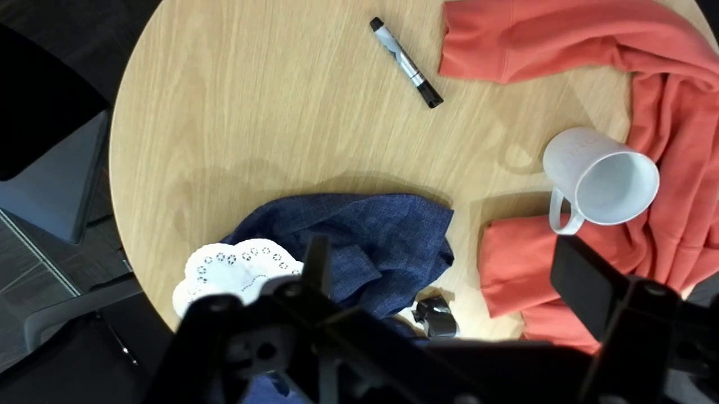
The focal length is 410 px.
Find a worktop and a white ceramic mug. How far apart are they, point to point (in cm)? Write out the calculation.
Worktop: at (253, 113), depth ≈ 56.1 cm
White ceramic mug: at (601, 179), depth ≈ 52.2 cm
Gap across the image ≈ 46.1 cm
Depth gap = 56.1 − 52.2 = 3.9 cm
Distance = √(gap across the image² + depth gap²) = √(46.1² + 3.9²) = 46.3 cm
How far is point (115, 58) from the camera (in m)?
1.319
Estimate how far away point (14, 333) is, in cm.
185.9
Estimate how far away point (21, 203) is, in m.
1.009
